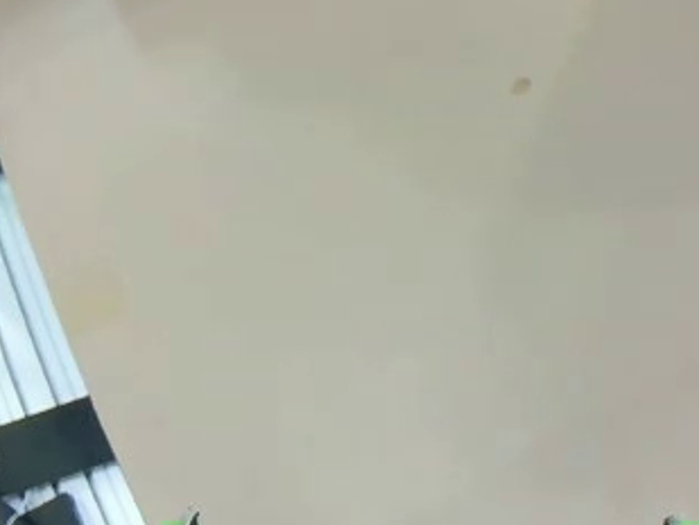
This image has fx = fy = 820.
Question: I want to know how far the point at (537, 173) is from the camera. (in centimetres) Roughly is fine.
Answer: about 46 cm

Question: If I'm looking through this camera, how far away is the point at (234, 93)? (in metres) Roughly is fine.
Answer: about 0.50 m

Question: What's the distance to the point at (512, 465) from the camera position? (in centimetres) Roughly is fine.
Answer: about 40 cm

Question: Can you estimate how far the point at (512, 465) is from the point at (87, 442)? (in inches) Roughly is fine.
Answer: about 11 in

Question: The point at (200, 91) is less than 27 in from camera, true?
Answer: yes

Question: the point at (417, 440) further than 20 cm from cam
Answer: yes

